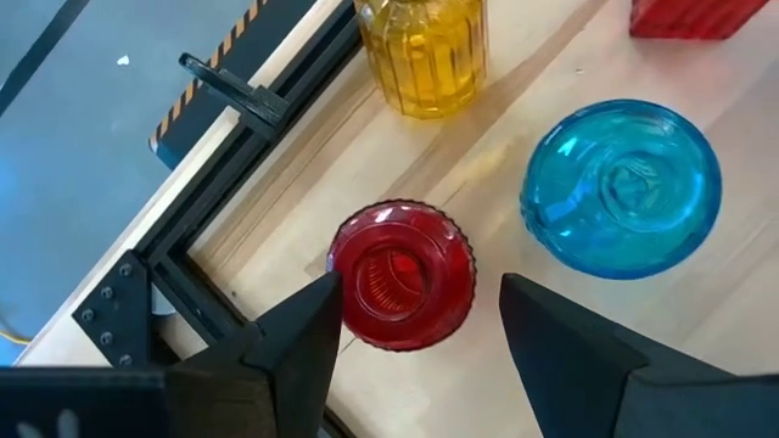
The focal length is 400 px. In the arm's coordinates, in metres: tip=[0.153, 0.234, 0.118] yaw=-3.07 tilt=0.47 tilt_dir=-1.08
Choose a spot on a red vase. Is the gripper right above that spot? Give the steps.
Red vase: at (402, 274)
Where the gripper would land: (428, 290)
Offset right in the picture: about -0.006 m
Offset up in the picture: about 0.004 m
Picture right, in the arm's axes = (cos(yaw), sin(yaw)) = (cos(-3.07), sin(-3.07)) = (-0.997, -0.072)
Picture up, in the arm's axes = (-sin(yaw), cos(yaw)) = (0.072, -0.997)
Move = offset right * picture right + offset up * picture up = -0.006 * (-0.997, -0.072) + 0.004 * (0.072, -0.997) = (0.006, -0.004) m
New position = tip + move = (0.153, 0.234) + (0.006, -0.004) = (0.159, 0.230) m
Distance to move = sqrt(0.006^2 + (-0.004)^2) = 0.007 m
Lined up (within 0.02 m)? 0.007 < 0.02, so yes
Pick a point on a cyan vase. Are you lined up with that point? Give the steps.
Cyan vase: at (621, 184)
Where the gripper would land: (428, 290)
Offset right in the picture: about 0.064 m
Offset up in the picture: about 0.034 m
Picture right, in the arm's axes = (cos(yaw), sin(yaw)) = (cos(-3.07), sin(-3.07)) = (-0.997, -0.072)
Picture up, in the arm's axes = (-sin(yaw), cos(yaw)) = (0.072, -0.997)
Move = offset right * picture right + offset up * picture up = 0.064 * (-0.997, -0.072) + 0.034 * (0.072, -0.997) = (-0.061, -0.039) m
New position = tip + move = (0.153, 0.234) + (-0.061, -0.039) = (0.092, 0.195) m
Distance to move = sqrt((-0.061)^2 + (-0.039)^2) = 0.072 m
Lined up (within 0.02 m)? 0.072 >= 0.02, so no
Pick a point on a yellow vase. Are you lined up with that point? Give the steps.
Yellow vase: at (424, 51)
Where the gripper would land: (428, 290)
Offset right in the picture: about -0.005 m
Offset up in the picture: about 0.094 m
Picture right, in the arm's axes = (cos(yaw), sin(yaw)) = (cos(-3.07), sin(-3.07)) = (-0.997, -0.072)
Picture up, in the arm's axes = (-sin(yaw), cos(yaw)) = (0.072, -0.997)
Move = offset right * picture right + offset up * picture up = -0.005 * (-0.997, -0.072) + 0.094 * (0.072, -0.997) = (0.012, -0.093) m
New position = tip + move = (0.153, 0.234) + (0.012, -0.093) = (0.165, 0.141) m
Distance to move = sqrt(0.012^2 + (-0.093)^2) = 0.094 m
Lined up (within 0.02 m)? 0.094 >= 0.02, so no
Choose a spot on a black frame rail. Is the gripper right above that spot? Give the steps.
Black frame rail: at (227, 178)
Where the gripper would land: (428, 290)
Offset right in the picture: about -0.140 m
Offset up in the picture: about 0.058 m
Picture right, in the arm's axes = (cos(yaw), sin(yaw)) = (cos(-3.07), sin(-3.07)) = (-0.997, -0.072)
Picture up, in the arm's axes = (-sin(yaw), cos(yaw)) = (0.072, -0.997)
Move = offset right * picture right + offset up * picture up = -0.140 * (-0.997, -0.072) + 0.058 * (0.072, -0.997) = (0.144, -0.048) m
New position = tip + move = (0.153, 0.234) + (0.144, -0.048) = (0.297, 0.186) m
Distance to move = sqrt(0.144^2 + (-0.048)^2) = 0.152 m
Lined up (within 0.02 m)? 0.152 >= 0.02, so no
